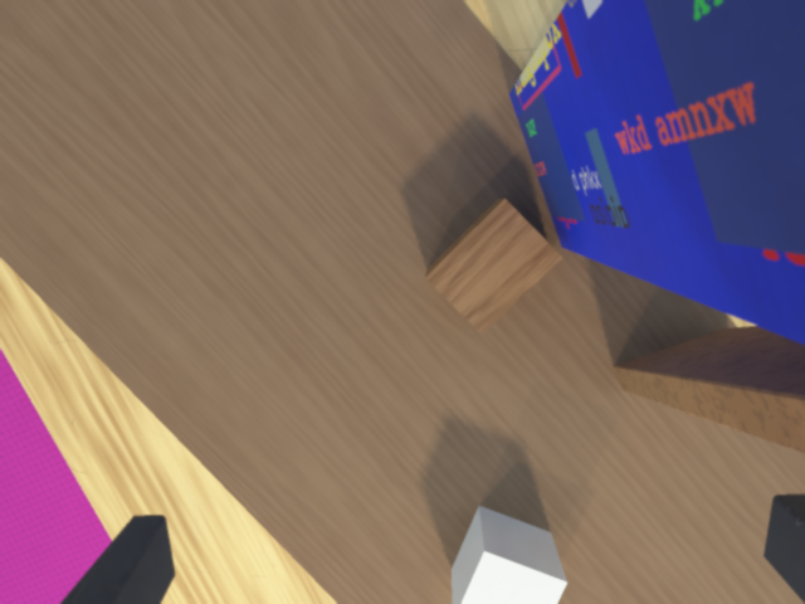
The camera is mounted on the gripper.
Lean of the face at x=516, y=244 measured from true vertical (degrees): 90 deg
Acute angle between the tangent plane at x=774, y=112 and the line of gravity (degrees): 0 deg
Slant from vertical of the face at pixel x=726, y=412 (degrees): 0 deg
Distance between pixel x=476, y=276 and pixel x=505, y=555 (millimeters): 103 mm
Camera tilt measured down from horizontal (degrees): 79 deg
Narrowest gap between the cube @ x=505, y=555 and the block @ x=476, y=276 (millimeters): 78 mm
